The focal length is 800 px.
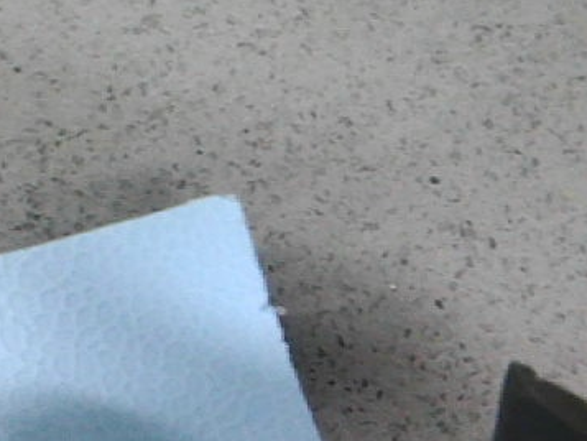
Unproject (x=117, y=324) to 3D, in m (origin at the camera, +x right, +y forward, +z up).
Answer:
(-0.032, 0.145, -0.019)

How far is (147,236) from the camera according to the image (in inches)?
5.90

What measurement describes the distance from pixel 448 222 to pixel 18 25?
13.2cm

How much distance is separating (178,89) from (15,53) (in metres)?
0.045

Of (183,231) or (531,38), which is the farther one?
(531,38)

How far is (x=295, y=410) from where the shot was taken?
151 mm

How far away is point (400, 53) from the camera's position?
9.73 inches

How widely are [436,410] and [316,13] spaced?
118 mm

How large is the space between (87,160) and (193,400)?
0.292ft

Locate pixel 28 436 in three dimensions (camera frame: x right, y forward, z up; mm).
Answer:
(-46, 136, -38)

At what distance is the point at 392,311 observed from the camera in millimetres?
228

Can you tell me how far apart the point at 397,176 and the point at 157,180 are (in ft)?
0.229

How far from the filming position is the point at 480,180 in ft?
0.807

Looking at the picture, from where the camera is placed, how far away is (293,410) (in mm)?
151

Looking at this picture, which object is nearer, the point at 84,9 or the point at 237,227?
the point at 237,227

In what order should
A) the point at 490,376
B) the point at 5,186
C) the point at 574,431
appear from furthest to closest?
the point at 490,376 → the point at 5,186 → the point at 574,431

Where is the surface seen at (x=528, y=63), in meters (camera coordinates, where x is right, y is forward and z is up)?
(0.071, 0.260, 0.048)

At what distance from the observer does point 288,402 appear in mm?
151

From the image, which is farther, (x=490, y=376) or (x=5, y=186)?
(x=490, y=376)

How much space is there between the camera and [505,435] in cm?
9.9

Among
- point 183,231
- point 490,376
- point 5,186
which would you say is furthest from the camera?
point 490,376

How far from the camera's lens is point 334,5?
0.800 feet

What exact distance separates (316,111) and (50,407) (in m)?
0.126
